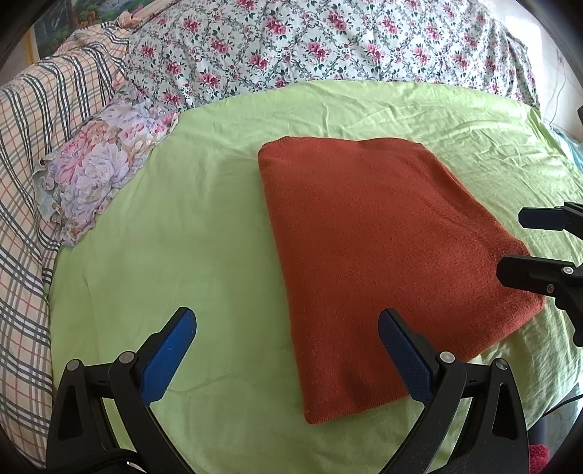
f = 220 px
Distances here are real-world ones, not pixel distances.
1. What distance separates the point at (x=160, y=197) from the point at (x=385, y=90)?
54.2 cm.
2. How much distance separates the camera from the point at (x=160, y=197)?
34.4 cm.
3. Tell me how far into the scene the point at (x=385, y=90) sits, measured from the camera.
40.5 cm.
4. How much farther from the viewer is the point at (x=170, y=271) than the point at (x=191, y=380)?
8.1 cm.
